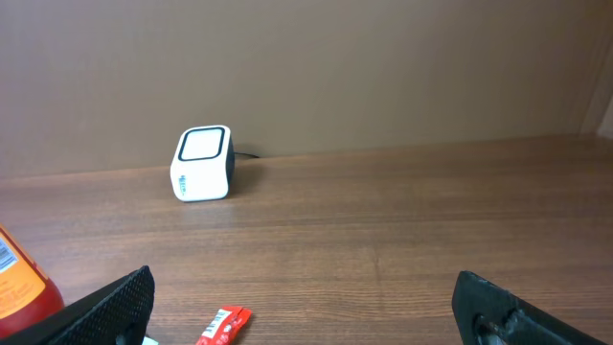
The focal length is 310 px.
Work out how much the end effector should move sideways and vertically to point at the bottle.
left 24.1 cm, down 14.2 cm
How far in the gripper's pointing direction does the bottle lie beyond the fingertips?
approx. 12.7 cm
